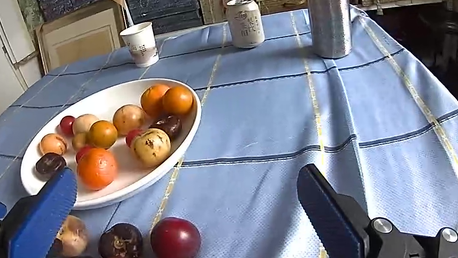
Input: Which side of the image is free of the plate at (97, 101), left or right? Answer in JSON.
Output: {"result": "right"}
Input: For the part of the plate at (97, 101) to be kept by the crop, which half of the frame should be trimmed off, left or right? Answer in JSON.
Output: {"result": "right"}
